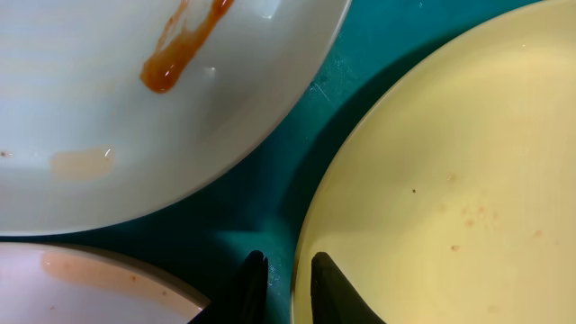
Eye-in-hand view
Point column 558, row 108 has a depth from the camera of 0.105 m.
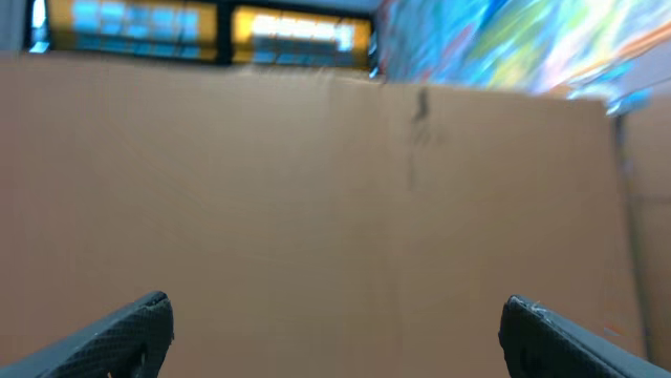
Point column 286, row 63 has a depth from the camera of 2.869 m.
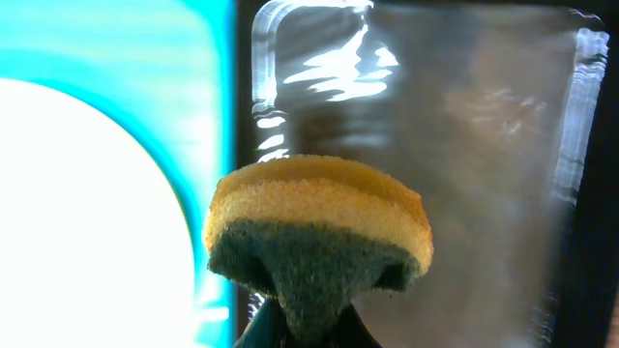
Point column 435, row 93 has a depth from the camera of 0.164 m.
